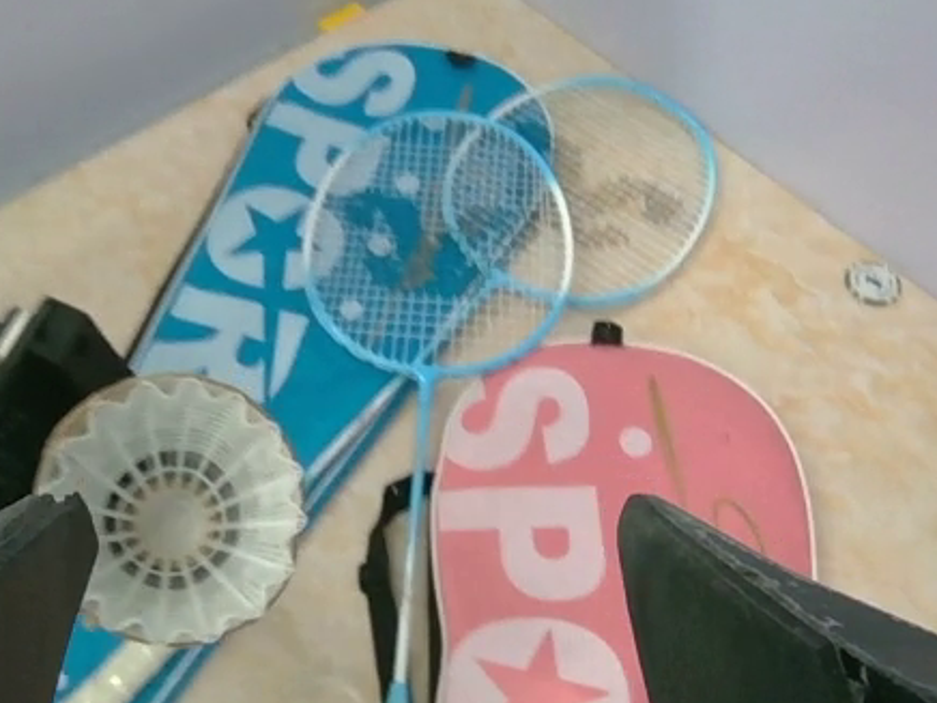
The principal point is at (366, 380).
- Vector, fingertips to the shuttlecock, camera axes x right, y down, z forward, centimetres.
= (-4.7, -0.1, 9.9)
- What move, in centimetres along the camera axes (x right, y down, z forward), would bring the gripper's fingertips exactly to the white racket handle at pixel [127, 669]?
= (-13.5, 14.8, 39.3)
